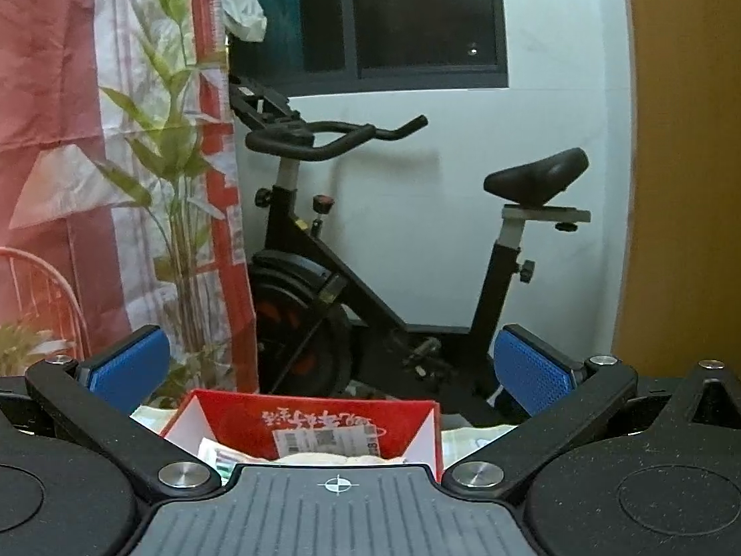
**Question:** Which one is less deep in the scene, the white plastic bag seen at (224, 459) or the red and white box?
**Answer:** The white plastic bag.

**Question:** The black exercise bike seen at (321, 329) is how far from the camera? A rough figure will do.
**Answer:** 133 cm.

